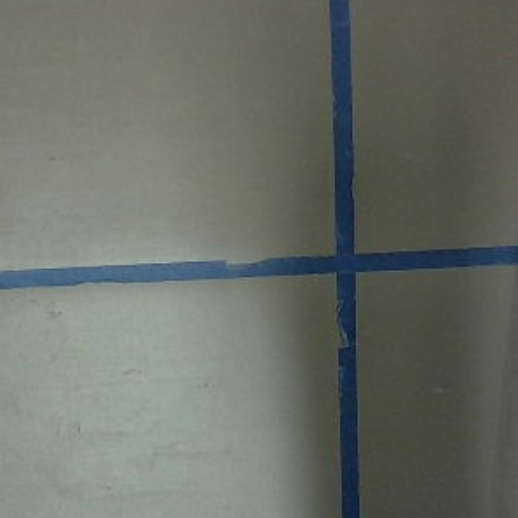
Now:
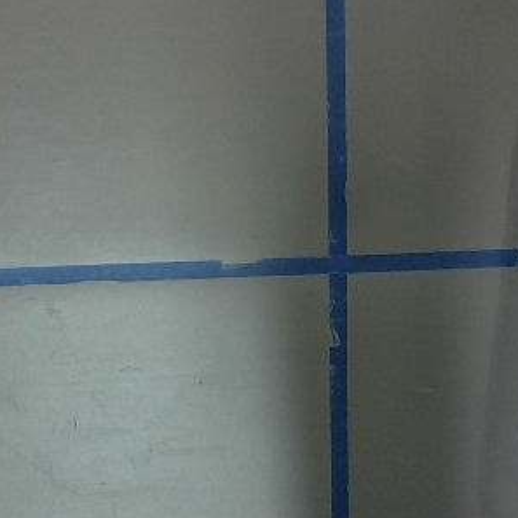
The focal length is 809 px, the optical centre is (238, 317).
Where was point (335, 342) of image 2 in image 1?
[344, 343]
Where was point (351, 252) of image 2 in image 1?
[358, 250]
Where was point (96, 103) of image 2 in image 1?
[94, 100]
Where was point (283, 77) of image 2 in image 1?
[286, 70]
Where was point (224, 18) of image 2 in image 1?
[224, 9]
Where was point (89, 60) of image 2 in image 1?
[86, 55]
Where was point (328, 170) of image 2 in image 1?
[335, 165]
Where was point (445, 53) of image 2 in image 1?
[456, 41]
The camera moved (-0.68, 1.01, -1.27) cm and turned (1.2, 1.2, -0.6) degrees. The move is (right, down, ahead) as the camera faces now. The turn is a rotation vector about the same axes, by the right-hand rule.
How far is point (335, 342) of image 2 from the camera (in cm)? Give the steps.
In image 1: (344, 343)
Lens distortion: small
Without the rotation = (344, 343) rotated by (-1.2, -1.2, 0.6) degrees = (327, 361)
Disparity in y = 361 - 342 = 19 px
Pixels from centre = 361 - 317 = 44 px
Depth = (focal length · move down - pixels from centre · move ahead) / disparity = (809 · 1.01 - 44 · (-1.27)) / 19 = (817.09 - (-55.88)) / 19 = 872.97 / 19 = 45.9 cm
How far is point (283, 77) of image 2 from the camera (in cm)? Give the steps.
In image 1: (286, 70)
Lens distortion: small
Without the rotation = (286, 70) rotated by (-1.2, -1.2, 0.6) degrees = (271, 89)
Disparity in x = 271 - 283 = -12 px
Pixels from centre = 271 - 238 = 33 px
Depth = (focal length · move right - pixels from centre · move ahead) / disparity = (809 · (-0.68) - 33 · (-1.27)) / (-12) = (-550.12 - (-41.91)) / (-12) = -508.21 / (-12) = 42.4 cm
